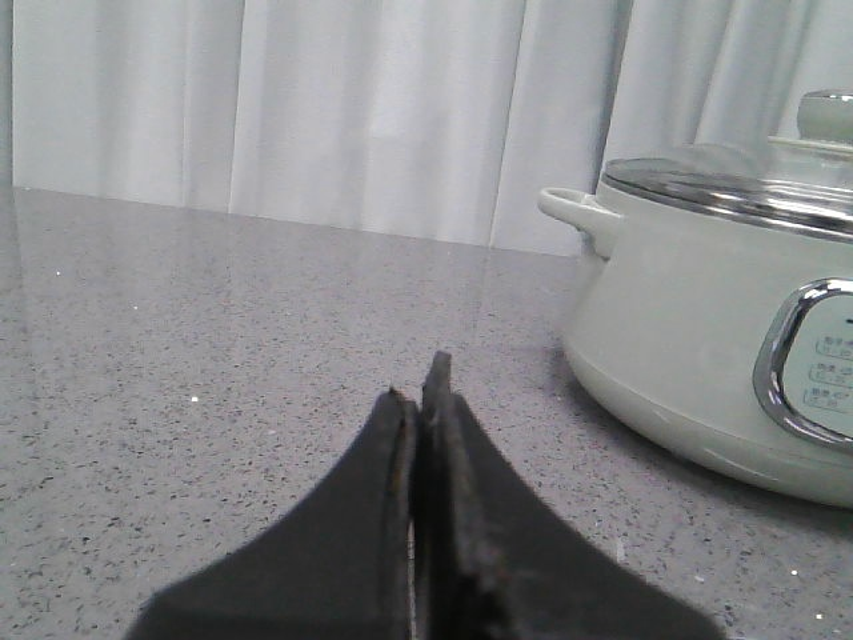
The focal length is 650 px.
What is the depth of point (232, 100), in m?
0.738
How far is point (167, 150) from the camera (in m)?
0.758
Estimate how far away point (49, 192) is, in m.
0.784
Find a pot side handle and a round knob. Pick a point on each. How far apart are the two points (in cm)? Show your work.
Pot side handle: pixel (567, 206), depth: about 35.3 cm
Round knob: pixel (824, 116), depth: about 34.7 cm
Gap across the image: about 14.1 cm
Depth gap = 35.3 - 34.7 = 0.6 cm
Distance = sqrt(gap across the image^2 + depth gap^2) = sqrt(14.1^2 + 0.6^2) = 14.1 cm
